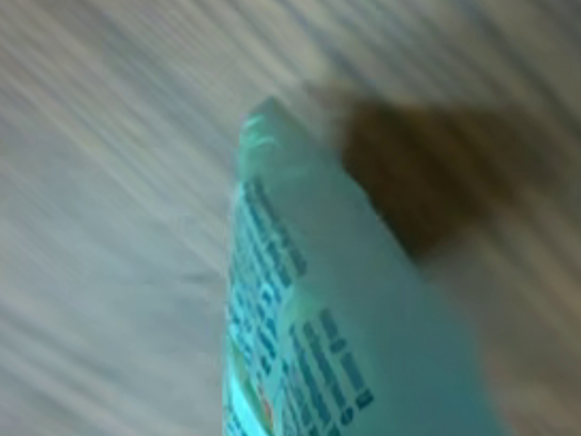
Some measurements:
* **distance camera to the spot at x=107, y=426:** 24 centimeters.
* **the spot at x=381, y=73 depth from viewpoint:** 17 centimeters.
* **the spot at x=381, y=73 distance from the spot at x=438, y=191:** 3 centimeters.
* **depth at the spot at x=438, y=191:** 17 centimeters.
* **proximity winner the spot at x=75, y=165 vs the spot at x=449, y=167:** The spot at x=449, y=167.
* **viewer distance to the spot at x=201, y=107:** 18 centimeters.
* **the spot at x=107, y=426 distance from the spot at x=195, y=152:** 11 centimeters.
